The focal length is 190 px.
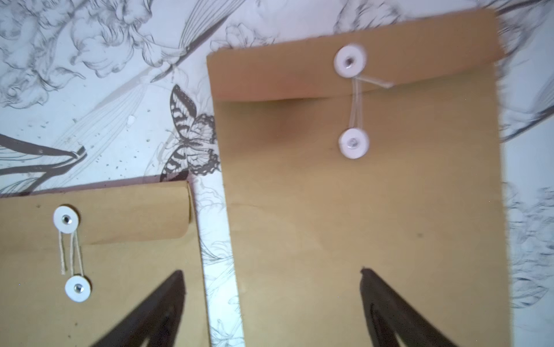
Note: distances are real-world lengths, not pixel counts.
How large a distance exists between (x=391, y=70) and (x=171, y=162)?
20.8 centimetres

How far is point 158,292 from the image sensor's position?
7.8cm

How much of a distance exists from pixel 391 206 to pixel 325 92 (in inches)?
4.37

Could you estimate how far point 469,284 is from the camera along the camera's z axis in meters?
0.18

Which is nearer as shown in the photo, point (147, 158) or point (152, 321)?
point (152, 321)

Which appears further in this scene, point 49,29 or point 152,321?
point 49,29

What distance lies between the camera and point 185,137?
0.18 m

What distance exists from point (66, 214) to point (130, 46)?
155 mm

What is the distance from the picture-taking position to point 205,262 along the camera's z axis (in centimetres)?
18.2

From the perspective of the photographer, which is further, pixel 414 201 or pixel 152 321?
pixel 414 201

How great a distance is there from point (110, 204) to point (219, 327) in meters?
0.15

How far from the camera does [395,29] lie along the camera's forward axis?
6.47 inches

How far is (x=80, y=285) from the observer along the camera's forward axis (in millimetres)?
187

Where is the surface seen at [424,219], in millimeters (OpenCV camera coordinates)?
(136, 41, 174)

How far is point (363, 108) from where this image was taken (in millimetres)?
170

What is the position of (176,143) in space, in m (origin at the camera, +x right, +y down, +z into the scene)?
(-0.088, -0.023, 0.178)

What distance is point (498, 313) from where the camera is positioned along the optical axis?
17.7 cm
